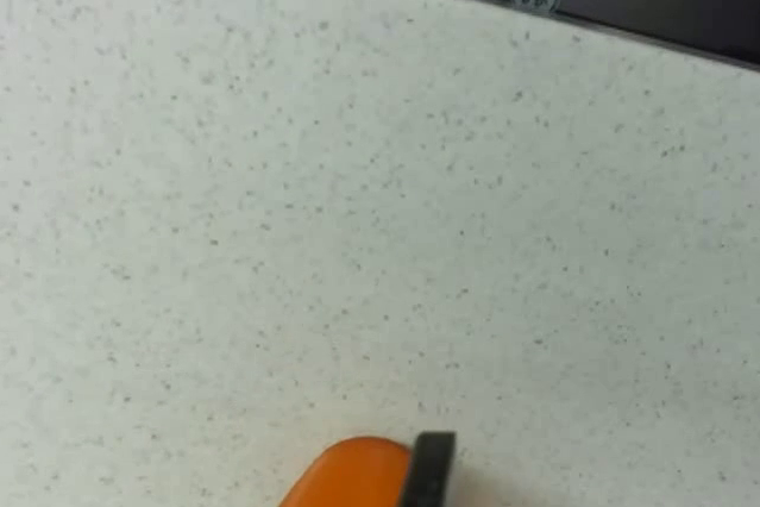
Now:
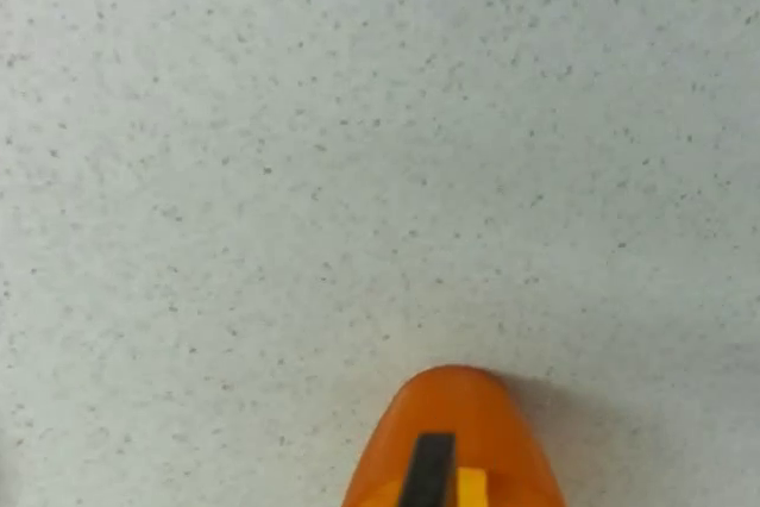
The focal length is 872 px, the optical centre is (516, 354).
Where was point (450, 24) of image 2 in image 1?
[393, 130]
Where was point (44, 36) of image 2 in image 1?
[19, 103]
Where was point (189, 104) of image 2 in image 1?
[147, 175]
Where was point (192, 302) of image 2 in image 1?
[131, 355]
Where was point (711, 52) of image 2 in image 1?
[630, 178]
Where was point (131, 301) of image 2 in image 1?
[73, 348]
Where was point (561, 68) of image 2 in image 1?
[492, 178]
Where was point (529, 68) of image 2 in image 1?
[463, 175]
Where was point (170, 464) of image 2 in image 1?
[94, 504]
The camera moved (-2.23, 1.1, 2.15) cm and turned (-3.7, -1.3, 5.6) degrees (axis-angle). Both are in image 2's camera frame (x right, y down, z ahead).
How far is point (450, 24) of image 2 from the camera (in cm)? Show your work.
Match in image 1: (393, 130)
Lens distortion: small
Without the rotation = (393, 130) rotated by (3.7, 1.3, -5.6) degrees = (387, 82)
Shift in x = 387 - 450 = -63 px
Pixels from centre = 387 - 516 = -129 px
Depth = (focal length * move right - pixels from centre * move ahead) / shift = (872 * (-2.23) - (-129) * 2.15) / (-63) = (-1944.56 - (-277.35)) / (-63) = -1667.21 / (-63) = 26.5 cm
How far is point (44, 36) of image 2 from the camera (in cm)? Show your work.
Match in image 1: (19, 103)
Lens distortion: small
Without the rotation = (19, 103) rotated by (3.7, 1.3, -5.6) degrees = (11, 94)
Shift in y = 94 - 36 = 58 px
Pixels from centre = 94 - 354 = -260 px
Depth = (focal length * move down - pixels from centre * move ahead) / shift = (872 * 1.1 - (-260) * 2.15) / 58 = (959.2 - (-559)) / 58 = 1518.2 / 58 = 26.2 cm
